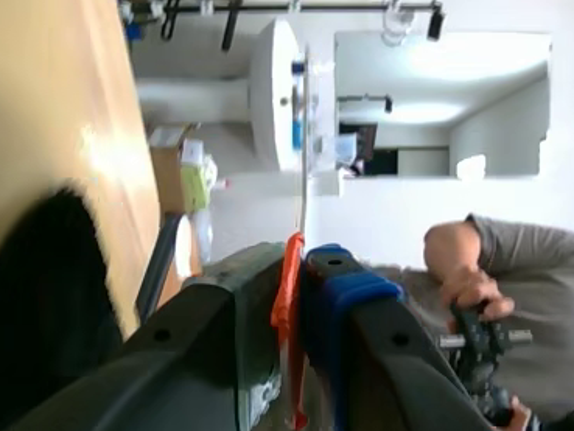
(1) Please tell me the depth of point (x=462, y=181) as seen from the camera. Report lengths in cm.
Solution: Around 234.9 centimeters.
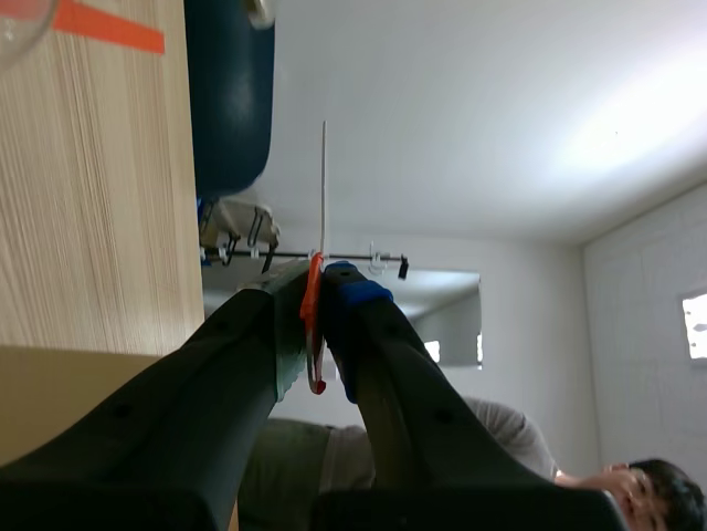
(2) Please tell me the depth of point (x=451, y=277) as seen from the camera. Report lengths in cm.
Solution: Around 254.3 centimeters.
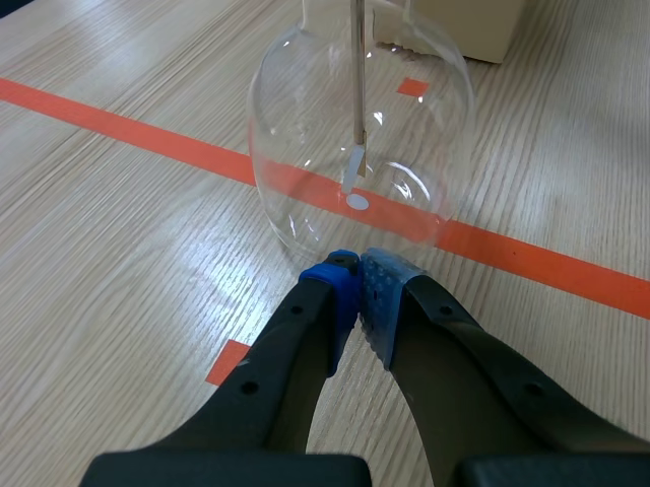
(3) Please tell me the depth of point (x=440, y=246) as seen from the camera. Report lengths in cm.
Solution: Around 19.6 centimeters.
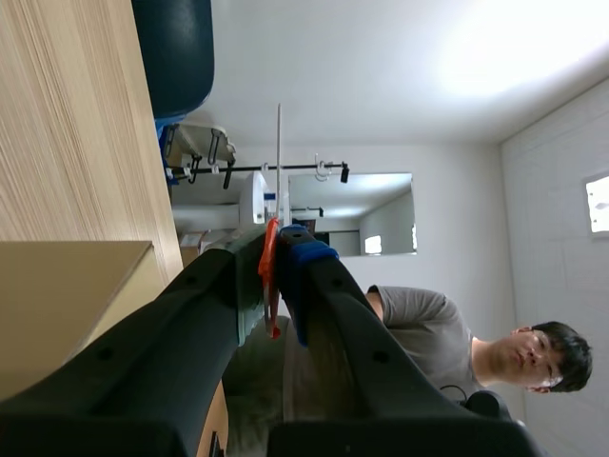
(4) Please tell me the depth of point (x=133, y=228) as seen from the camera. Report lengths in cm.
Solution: Around 43.0 centimeters.
